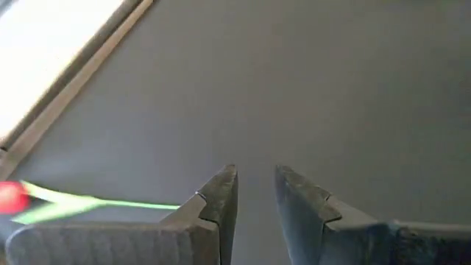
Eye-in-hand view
**How far are the pincers' tips from the red tulip located at (13,193)?
(1) 58.6 inches
(2) 16.9 inches
(3) 31.5 inches
(4) 9.1 inches**
(2) 16.9 inches

